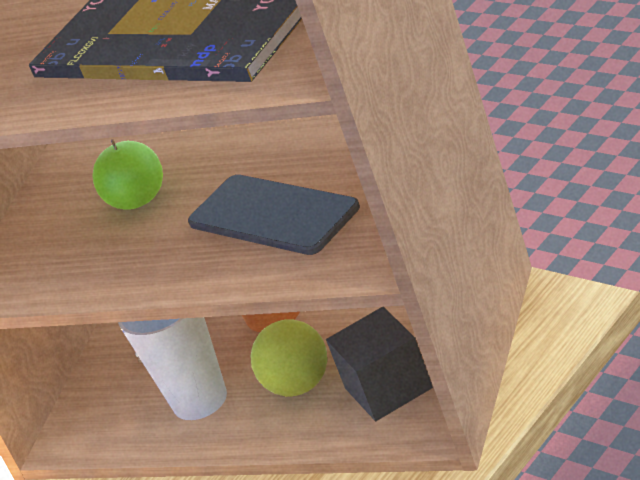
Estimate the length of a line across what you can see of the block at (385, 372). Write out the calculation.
Real size ≈ 8.1 cm
Edge pixels: (356, 321), (404, 404)
Apparent size = √((404 − 356)² + (404 − 321)²) = 96 px
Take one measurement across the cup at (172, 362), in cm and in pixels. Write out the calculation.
Real size ≈ 6.1 cm
Edge pixels: (151, 376), (210, 339)
Apparent size = √((210 − 151)² + (376 − 339)²) = 70 px
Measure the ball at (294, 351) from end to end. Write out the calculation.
Real size ≈ 6.5 cm
Edge pixels: (262, 385), (315, 331)
Apparent size = √((315 − 262)² + (385 − 331)²) = 76 px
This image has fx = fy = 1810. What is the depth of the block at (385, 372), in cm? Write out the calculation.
Depth = focal length × real size / apparent size = 1810 × 8.1 / 96 = 152.7 cm
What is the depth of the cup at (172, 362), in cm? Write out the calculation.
Depth = focal length × real size / apparent size = 1810 × 6.1 / 70 = 157.7 cm
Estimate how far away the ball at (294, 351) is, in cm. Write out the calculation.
Depth = focal length × real size / apparent size = 1810 × 6.5 / 76 = 154.8 cm
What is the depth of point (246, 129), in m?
1.614
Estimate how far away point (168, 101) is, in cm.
132.7
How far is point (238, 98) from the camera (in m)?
1.300
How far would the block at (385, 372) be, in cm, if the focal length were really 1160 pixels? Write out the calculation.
Depth = focal length × real size / apparent size = 1160 × 8.1 / 96 = 97.9 cm
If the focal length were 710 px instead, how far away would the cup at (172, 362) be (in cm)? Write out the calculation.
Depth = focal length × real size / apparent size = 710 × 6.1 / 70 = 61.9 cm
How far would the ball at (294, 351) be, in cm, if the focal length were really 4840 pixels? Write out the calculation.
Depth = focal length × real size / apparent size = 4840 × 6.5 / 76 = 413.9 cm
